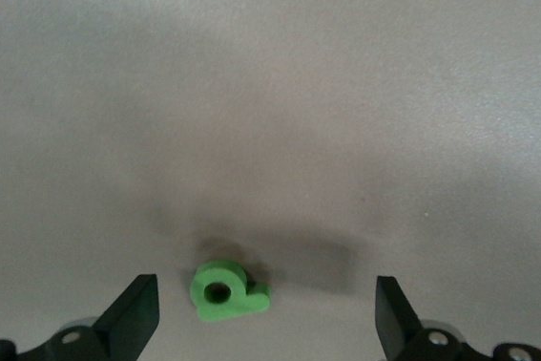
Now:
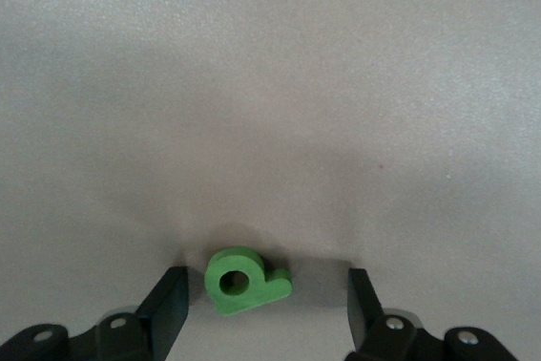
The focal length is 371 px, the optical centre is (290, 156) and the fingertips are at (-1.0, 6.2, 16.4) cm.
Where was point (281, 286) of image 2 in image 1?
[260, 300]
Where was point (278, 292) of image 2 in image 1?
[257, 305]
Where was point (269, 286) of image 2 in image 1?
[249, 299]
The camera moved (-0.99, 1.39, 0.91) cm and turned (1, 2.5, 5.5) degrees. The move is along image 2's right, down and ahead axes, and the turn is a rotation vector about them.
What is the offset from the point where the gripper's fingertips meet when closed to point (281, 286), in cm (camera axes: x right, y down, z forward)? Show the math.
In image 1: (260, 300)
Lens distortion: small
With the camera's turn undone = (260, 300) rotated by (-1, -2.5, -5.5) degrees = (258, 311)
Shift in y = 311 - 286 = 25 px
Pixels from centre = 311 - 156 = 155 px
Depth = (focal length * move down - pixels from centre * move ahead) / shift = (371 * 1.39 - 155 * 0.91) / 25 = (515.69 - 141.05) / 25 = 374.64 / 25 = 15.0 cm
Right of the camera = (x - centre x) * depth / focal length = (281 - 290) * 15.0 / 371 = -0.4 cm
Down from the camera = (y - centre y) * depth / focal length = (286 - 156) * 15.0 / 371 = 5.3 cm
From the fingertips = (right, down, depth) - fingertips = (-0.4, 5.3, 15.0) - (-1.0, 6.2, 16.4) = (0.6, -0.9, -1.4) cm
Is that point where the fingertips would close? maybe
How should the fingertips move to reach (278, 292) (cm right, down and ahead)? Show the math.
In image 1: (257, 305)
Lens distortion: small
With the camera's turn undone = (257, 305) rotated by (-1, -2.5, -5.5) degrees = (255, 316)
Shift in y = 316 - 292 = 24 px
Pixels from centre = 316 - 156 = 160 px
Depth = (focal length * move down - pixels from centre * move ahead) / shift = (371 * 1.39 - 160 * 0.91) / 24 = (515.69 - 145.6) / 24 = 370.09 / 24 = 15.4 cm
Right of the camera = (x - centre x) * depth / focal length = (278 - 290) * 15.4 / 371 = -0.5 cm
Down from the camera = (y - centre y) * depth / focal length = (292 - 156) * 15.4 / 371 = 5.6 cm
From the fingertips = (right, down, depth) - fingertips = (-0.5, 5.6, 15.4) - (-1.0, 6.2, 16.4) = (0.5, -0.6, -1.0) cm
Is that point where the fingertips would close? yes
